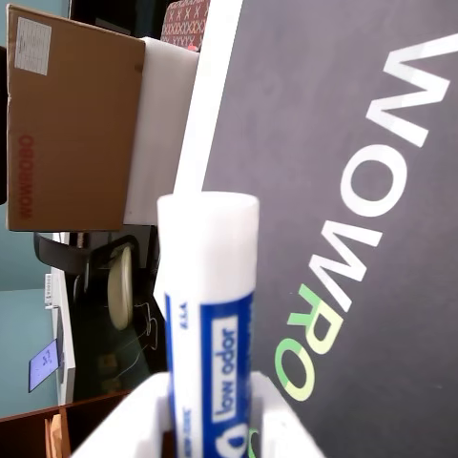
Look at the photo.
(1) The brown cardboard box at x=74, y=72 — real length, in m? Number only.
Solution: 0.414
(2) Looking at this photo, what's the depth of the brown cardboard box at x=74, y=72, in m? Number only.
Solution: 0.624
